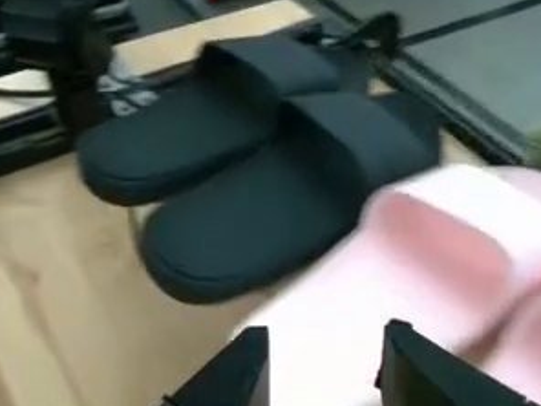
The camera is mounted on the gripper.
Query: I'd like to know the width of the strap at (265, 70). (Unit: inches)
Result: Looks like 3.7 in.
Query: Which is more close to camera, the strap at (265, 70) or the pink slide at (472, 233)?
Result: It looks like the pink slide is nearer.
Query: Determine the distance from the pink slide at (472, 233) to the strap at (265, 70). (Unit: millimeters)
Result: approx 184 mm
